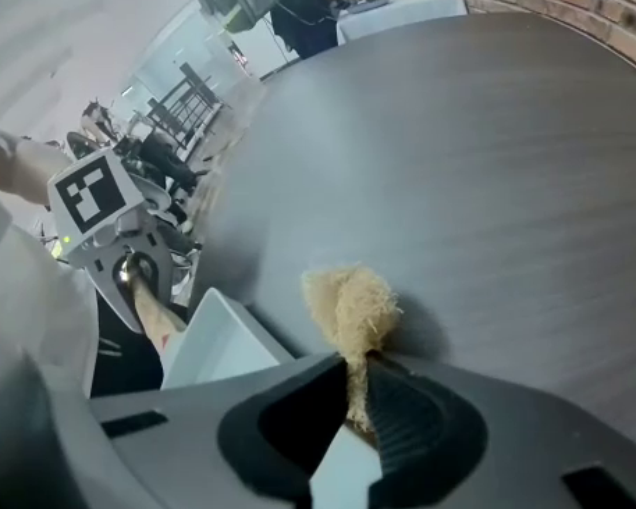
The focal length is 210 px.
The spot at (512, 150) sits 12.2 cm from the camera.
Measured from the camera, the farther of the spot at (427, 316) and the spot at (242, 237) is the spot at (242, 237).
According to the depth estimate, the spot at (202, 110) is 326.9 cm from the camera.
